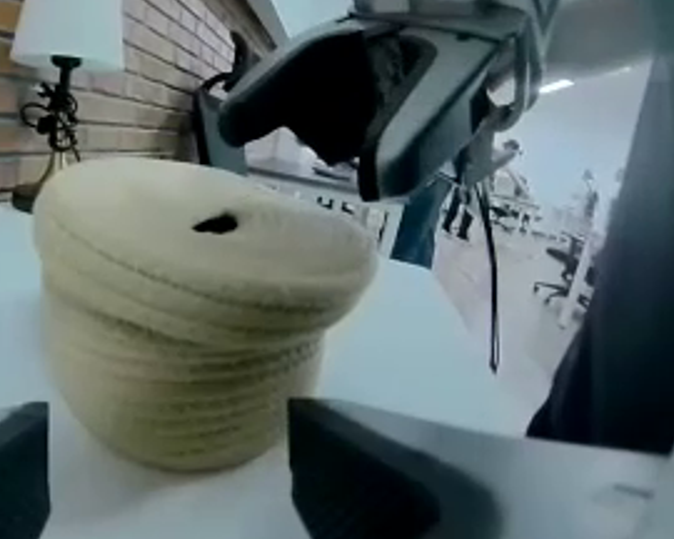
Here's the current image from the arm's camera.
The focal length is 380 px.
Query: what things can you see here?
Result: a beige ribbed object, a lamp, robot grippers, a white table, a brick wall, people and office chairs
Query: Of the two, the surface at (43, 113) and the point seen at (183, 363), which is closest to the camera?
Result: The point seen at (183, 363) is closer to the camera.
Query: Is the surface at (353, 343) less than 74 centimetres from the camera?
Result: yes
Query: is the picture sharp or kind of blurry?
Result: kind of blurry and low-res
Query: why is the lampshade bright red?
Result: it isn't red, it's white
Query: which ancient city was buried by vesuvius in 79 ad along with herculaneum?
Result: pompeii
